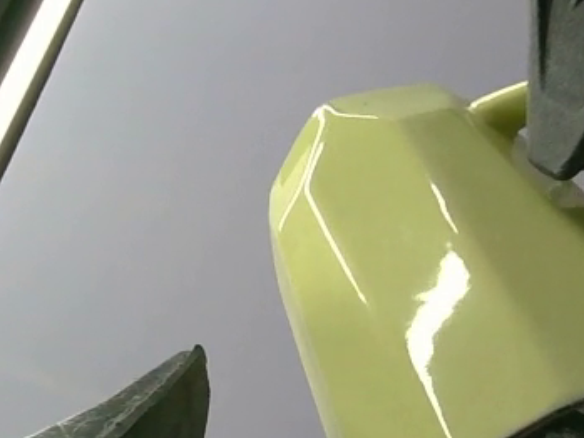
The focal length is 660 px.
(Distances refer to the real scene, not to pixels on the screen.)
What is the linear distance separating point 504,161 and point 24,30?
2.463 metres

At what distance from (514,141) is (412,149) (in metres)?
0.025

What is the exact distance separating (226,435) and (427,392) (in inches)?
20.51

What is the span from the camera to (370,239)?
0.132m

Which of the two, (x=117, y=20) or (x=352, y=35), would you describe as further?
(x=117, y=20)

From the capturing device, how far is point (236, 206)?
0.655m

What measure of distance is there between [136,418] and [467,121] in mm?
93

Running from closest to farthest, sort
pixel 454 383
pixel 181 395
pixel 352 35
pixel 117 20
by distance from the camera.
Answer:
pixel 454 383
pixel 181 395
pixel 352 35
pixel 117 20

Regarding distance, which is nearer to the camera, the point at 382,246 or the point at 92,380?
the point at 382,246

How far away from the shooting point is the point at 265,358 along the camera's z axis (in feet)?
1.982

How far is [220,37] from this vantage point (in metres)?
0.716

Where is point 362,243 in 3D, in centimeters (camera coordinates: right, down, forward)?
(1.4, 0.5, 13.3)

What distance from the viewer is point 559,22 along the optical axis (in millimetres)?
129

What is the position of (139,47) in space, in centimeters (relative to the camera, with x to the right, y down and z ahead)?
(-15.9, -17.9, 72.9)

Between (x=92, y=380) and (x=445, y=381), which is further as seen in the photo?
(x=92, y=380)

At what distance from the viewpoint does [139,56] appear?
0.726 metres

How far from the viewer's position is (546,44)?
0.130m

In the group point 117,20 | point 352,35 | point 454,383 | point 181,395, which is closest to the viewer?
point 454,383

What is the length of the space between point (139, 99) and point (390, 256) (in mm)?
623

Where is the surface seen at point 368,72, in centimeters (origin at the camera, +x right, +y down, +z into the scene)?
(7.8, -14.5, 67.2)

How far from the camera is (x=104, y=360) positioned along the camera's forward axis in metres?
0.632

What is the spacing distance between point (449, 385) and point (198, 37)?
2.178ft

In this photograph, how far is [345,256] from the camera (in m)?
0.134
